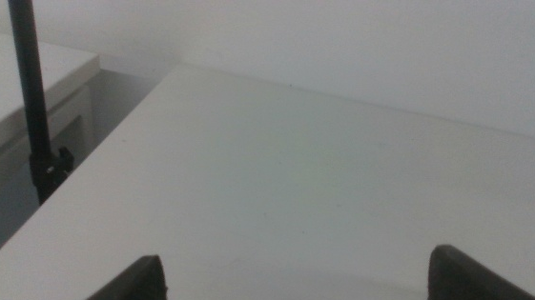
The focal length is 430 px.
* **the black stand pole at (31,105) side relative to gripper (left/right):** Left.
* **end effector to the black stand pole at (31,105) axial:** 0.28 metres.
